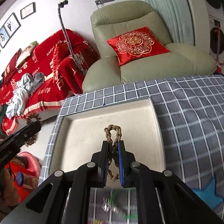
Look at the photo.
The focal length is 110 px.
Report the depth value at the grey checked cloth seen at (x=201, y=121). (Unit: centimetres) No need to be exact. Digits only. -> 20
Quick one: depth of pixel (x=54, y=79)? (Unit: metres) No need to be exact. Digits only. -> 0.96
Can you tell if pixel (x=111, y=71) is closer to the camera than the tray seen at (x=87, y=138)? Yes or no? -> No.
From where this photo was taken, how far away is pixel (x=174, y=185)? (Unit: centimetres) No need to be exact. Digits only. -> 5
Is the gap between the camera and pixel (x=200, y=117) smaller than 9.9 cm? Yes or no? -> No.
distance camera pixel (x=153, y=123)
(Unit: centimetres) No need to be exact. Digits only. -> 25
